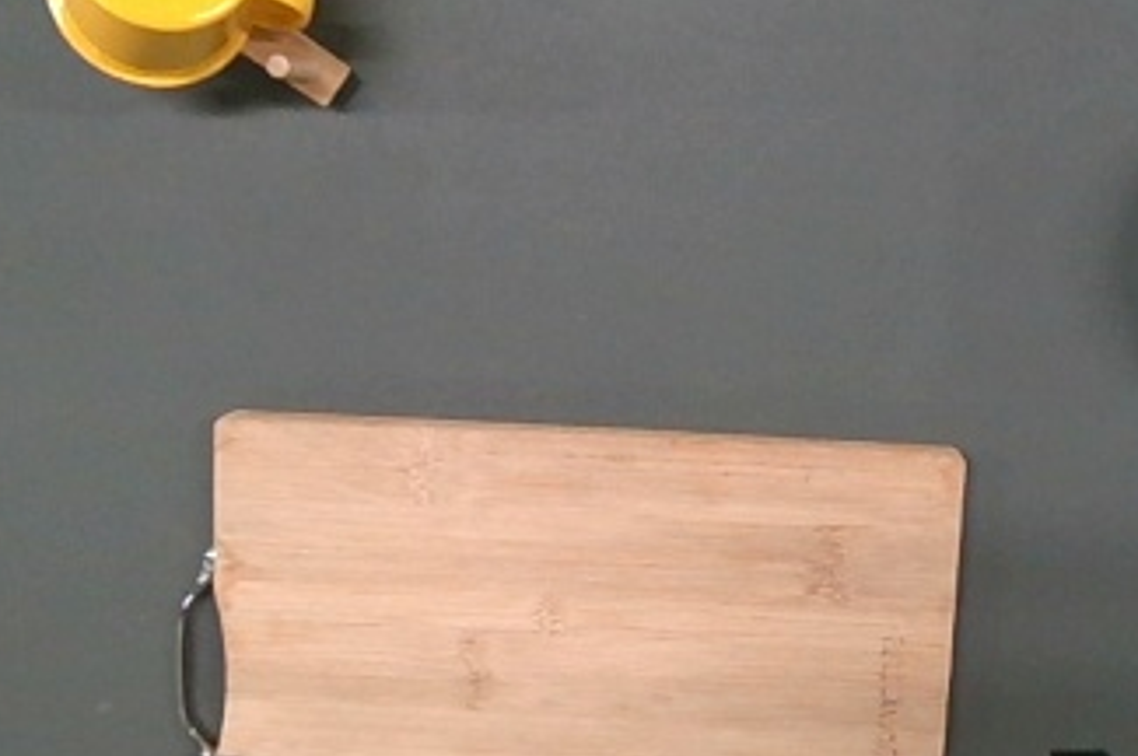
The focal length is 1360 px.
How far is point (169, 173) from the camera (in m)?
0.599
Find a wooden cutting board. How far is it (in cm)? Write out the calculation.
Location: (576, 684)
Edges: (227, 666), (948, 702)
Size in pixels = sqrt((948 - 227)^2 + (702 - 666)^2) = 722 px
True size: about 32.7 cm
Depth = focal length * true size / size in pixels = 1360 * 32.7 / 722 = 61.6 cm
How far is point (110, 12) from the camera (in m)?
0.483
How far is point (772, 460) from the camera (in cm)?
59.8
